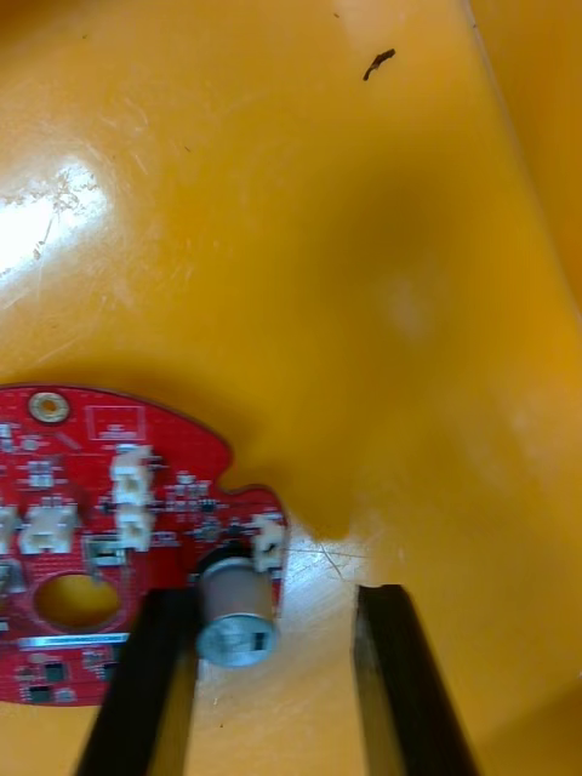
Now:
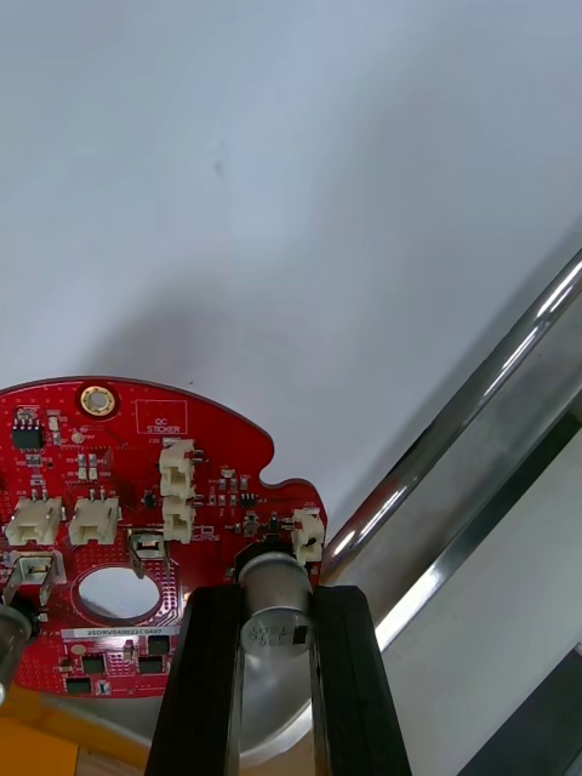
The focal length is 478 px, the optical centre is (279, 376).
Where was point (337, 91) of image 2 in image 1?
out of view
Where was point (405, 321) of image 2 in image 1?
out of view
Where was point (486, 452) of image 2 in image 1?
out of view
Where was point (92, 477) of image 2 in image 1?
moved
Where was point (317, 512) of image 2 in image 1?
moved
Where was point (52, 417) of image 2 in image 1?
moved
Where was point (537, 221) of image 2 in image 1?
out of view
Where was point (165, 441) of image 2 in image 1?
moved
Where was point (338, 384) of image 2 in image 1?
out of view
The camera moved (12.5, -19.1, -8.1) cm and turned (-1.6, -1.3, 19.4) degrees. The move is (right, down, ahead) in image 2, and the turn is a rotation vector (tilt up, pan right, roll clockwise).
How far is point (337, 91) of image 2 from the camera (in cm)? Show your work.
Same point in image 1: out of view, so can't triangulate
Depth by eye ≈ 14.4 cm
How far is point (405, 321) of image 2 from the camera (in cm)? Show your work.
Same point in image 1: out of view, so can't triangulate
Depth by eye ≈ 16.7 cm
